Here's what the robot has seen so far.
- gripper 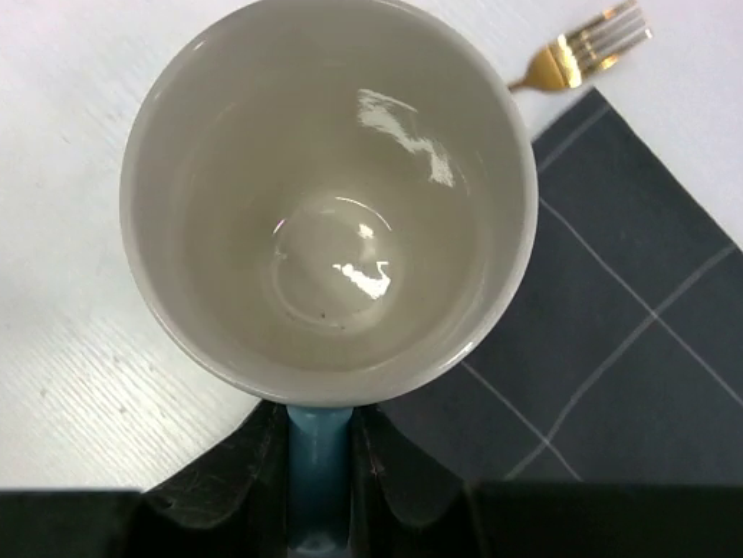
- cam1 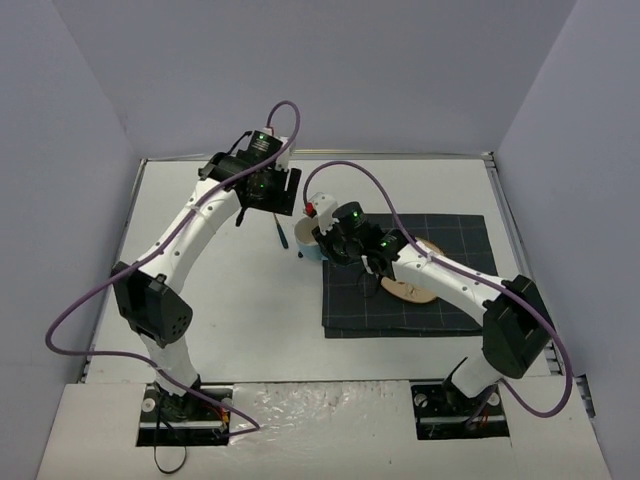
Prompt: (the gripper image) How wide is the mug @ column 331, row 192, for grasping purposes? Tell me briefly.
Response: The mug @ column 331, row 192 is approximately 7.9 cm in width.

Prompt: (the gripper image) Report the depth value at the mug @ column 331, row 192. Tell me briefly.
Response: From where the picture was taken, the mug @ column 331, row 192 is about 15.8 cm away.

